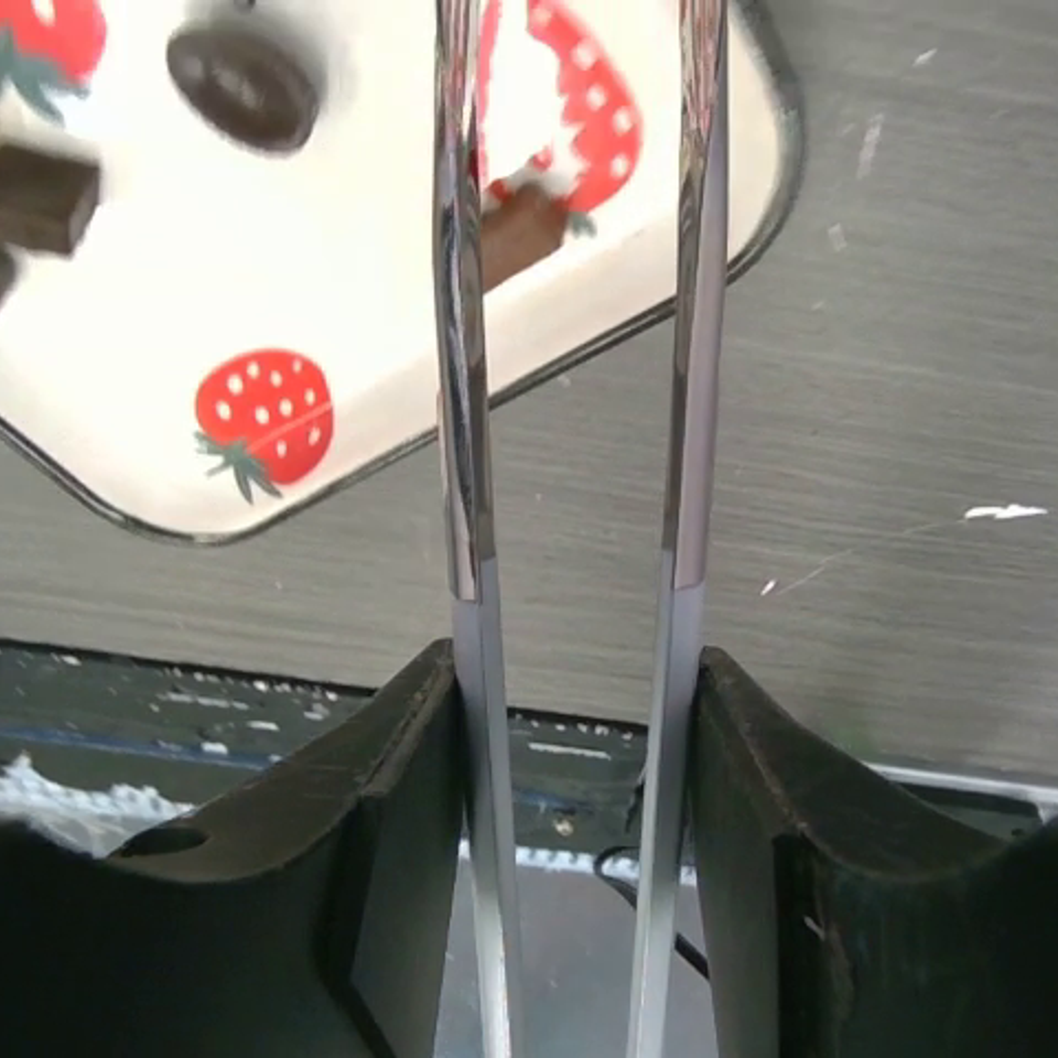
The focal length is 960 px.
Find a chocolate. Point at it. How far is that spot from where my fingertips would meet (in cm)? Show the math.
Where the fingertips would meet: pixel (573, 657), depth ≈ 14.9 cm
Chocolate: pixel (29, 199), depth ≈ 25.0 cm
Forward = object depth − fingertip depth = 25.0 − 14.9 = 10.1 cm
Right of the fingertips ≈ -14.6 cm
Down from the fingertips ≈ -10.9 cm
Straight-line distance = √(forward² + right² + down²) = √(10.1² + (-14.6)² + (-10.9)²) = 20.8 cm
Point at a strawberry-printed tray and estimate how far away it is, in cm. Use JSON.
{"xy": [197, 362], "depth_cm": 30.6}
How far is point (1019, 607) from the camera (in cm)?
38.0
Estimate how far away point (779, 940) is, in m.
0.070
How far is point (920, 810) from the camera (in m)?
0.081
